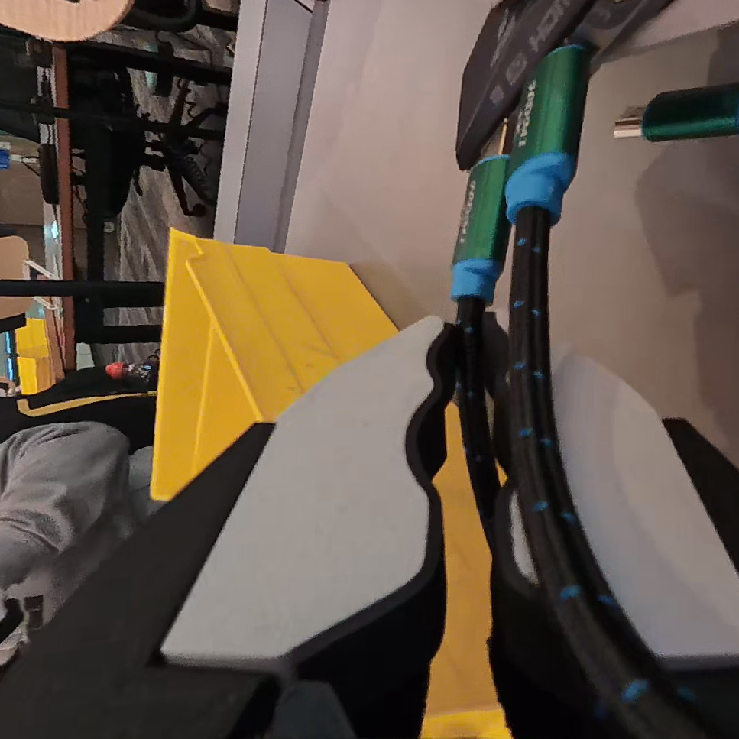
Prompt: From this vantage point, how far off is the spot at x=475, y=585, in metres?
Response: Roughly 0.215 metres

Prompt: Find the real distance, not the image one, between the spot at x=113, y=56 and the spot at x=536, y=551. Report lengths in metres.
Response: Roughly 2.681 metres

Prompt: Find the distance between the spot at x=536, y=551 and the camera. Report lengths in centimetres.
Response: Roughly 7.1 centimetres

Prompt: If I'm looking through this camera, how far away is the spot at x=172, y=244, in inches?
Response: Roughly 14.2 inches

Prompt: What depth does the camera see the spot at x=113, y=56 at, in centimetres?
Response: Roughly 234.9 centimetres

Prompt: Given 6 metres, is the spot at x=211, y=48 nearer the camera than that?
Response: Yes

